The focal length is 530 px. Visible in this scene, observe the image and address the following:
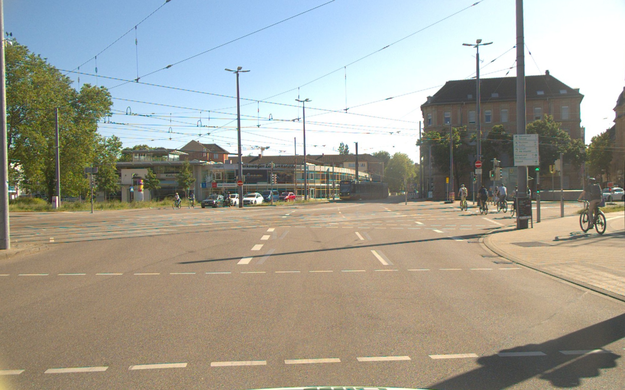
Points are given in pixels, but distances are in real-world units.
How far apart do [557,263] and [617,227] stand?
9418mm

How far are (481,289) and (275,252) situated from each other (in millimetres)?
6757

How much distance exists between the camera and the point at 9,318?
651cm

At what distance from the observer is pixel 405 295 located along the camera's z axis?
26.8 feet

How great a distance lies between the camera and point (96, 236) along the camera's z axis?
19.2 meters

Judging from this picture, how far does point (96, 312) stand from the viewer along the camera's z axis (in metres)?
6.95

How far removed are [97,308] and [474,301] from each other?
5.34 metres

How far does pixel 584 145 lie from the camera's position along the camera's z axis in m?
75.7

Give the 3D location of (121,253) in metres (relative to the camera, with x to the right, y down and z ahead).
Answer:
(-5.20, 1.56, 13.98)

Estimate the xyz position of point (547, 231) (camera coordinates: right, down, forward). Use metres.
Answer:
(8.49, 1.39, 19.43)

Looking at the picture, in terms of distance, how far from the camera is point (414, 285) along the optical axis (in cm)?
912

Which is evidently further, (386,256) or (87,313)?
(386,256)

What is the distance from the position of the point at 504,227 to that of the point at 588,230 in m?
4.27

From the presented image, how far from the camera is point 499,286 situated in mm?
9110

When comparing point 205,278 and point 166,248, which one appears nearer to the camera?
point 205,278

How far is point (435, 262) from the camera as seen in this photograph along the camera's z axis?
12149 millimetres

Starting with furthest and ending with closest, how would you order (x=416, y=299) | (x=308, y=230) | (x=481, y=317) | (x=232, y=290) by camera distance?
(x=308, y=230), (x=232, y=290), (x=416, y=299), (x=481, y=317)

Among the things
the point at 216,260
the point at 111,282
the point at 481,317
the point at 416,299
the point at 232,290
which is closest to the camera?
the point at 481,317

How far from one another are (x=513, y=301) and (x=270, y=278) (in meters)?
4.33

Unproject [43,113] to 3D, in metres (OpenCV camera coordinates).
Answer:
(-32.57, -8.88, 62.40)

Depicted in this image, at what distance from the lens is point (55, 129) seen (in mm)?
64461

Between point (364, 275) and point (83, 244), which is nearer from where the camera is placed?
point (364, 275)

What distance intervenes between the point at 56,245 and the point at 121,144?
66.0 metres
